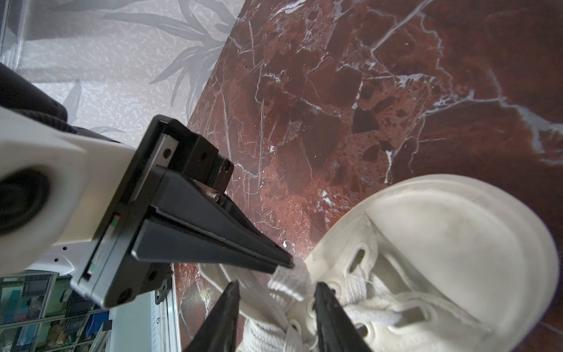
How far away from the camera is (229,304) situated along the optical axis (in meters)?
0.078

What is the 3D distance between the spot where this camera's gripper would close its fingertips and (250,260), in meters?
0.018

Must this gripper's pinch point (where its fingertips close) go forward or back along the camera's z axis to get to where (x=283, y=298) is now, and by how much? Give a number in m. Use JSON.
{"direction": "forward", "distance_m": 0.030}

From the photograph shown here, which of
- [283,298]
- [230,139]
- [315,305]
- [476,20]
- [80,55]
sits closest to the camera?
[315,305]

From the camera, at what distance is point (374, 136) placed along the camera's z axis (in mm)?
182

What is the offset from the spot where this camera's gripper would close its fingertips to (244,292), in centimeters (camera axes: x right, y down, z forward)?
(-1.7, 1.3, 2.4)

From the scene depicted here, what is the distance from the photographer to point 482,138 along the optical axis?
0.131 meters

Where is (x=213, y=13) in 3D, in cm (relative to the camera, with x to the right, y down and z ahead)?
(-15.7, -39.5, 51.2)

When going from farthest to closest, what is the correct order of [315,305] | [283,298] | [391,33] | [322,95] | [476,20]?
1. [322,95]
2. [391,33]
3. [476,20]
4. [283,298]
5. [315,305]

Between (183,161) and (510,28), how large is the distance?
234 mm

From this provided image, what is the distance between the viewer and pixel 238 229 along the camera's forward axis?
4.13 inches

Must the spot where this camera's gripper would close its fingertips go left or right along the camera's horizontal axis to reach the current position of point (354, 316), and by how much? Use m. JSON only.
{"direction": "right", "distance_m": 0.046}

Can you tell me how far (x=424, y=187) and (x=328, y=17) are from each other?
0.250 m

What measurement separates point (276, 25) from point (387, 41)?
227 millimetres

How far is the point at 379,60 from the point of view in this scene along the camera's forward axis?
0.639 ft

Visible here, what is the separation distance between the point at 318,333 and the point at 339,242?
6.5cm

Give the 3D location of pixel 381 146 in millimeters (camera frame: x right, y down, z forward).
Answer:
(95, -25, 176)

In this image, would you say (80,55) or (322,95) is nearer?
(322,95)

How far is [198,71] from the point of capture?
1.889 ft

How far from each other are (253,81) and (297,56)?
10.3 centimetres

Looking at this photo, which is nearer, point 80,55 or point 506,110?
point 506,110

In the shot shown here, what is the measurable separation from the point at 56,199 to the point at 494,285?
0.565 feet

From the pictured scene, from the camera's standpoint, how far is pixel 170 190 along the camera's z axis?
104 millimetres

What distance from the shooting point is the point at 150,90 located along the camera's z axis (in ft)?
1.824

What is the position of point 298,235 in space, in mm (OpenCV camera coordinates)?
(26, 60, 220)

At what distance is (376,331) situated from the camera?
10.5 cm

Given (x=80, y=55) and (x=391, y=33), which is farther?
(x=80, y=55)
